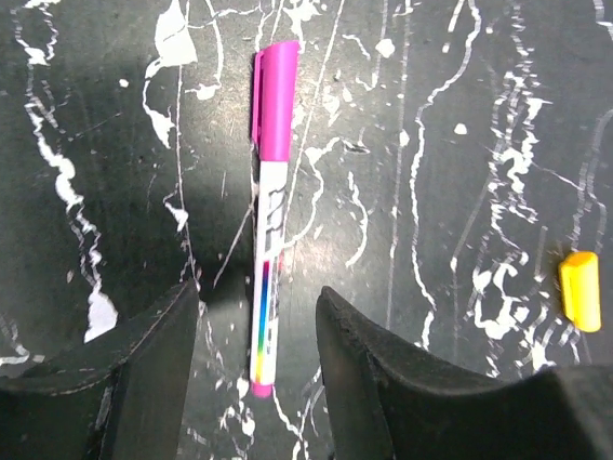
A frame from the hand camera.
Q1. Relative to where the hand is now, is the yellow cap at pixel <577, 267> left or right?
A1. right

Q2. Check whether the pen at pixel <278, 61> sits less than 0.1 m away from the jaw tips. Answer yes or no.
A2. yes

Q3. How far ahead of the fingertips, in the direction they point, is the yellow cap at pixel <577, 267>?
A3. around 39 mm

